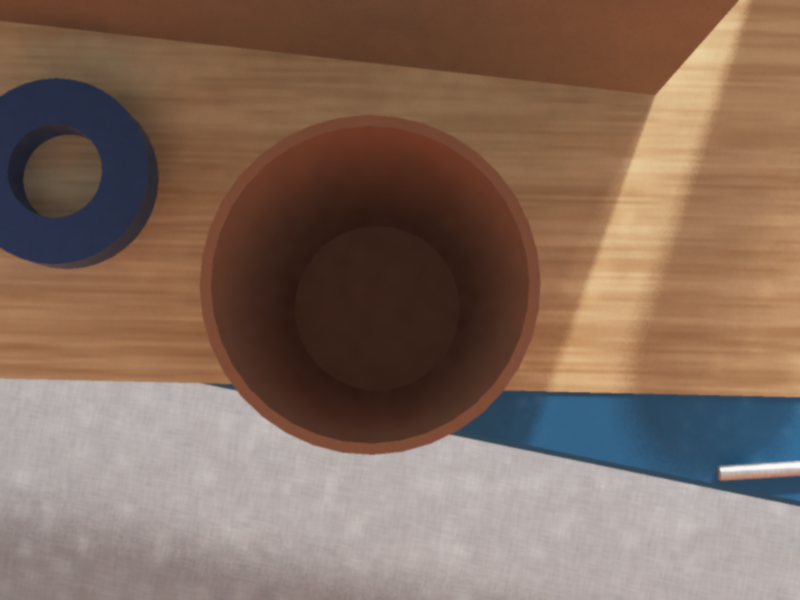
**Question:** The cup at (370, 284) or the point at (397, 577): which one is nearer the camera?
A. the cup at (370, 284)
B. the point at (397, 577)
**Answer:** A

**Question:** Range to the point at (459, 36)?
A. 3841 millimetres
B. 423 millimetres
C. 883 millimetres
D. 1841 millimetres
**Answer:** B

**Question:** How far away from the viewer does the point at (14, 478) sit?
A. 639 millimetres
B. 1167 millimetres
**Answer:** B

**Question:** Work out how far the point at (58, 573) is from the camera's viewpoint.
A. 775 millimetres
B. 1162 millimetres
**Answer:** B

